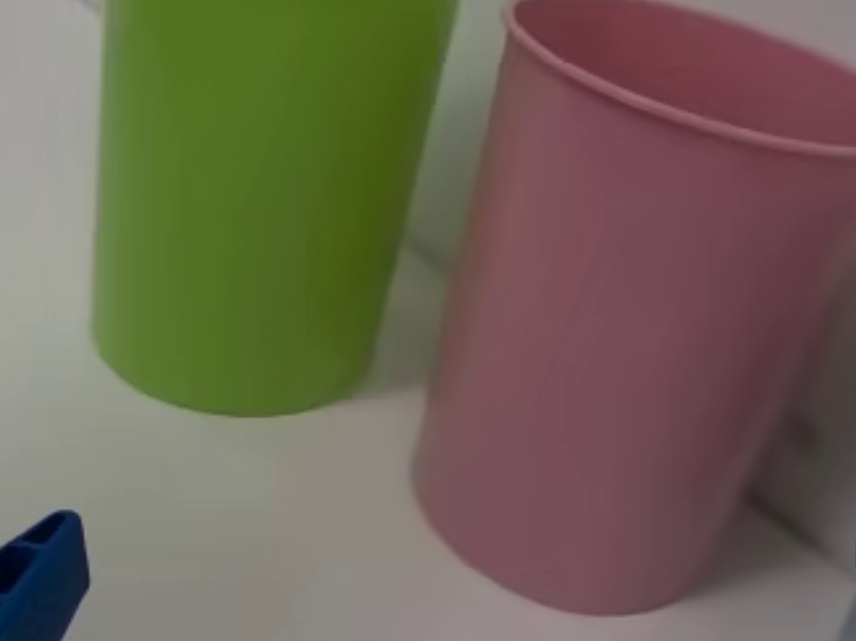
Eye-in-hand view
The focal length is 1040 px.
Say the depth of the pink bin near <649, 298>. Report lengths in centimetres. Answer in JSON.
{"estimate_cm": 36.1}
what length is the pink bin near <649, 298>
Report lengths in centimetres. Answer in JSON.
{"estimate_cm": 26.7}
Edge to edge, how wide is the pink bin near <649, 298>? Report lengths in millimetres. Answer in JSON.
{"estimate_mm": 140}
